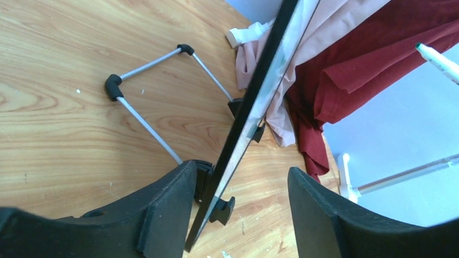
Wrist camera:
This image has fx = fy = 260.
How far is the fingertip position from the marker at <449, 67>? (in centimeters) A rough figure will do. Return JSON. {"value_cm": 18}
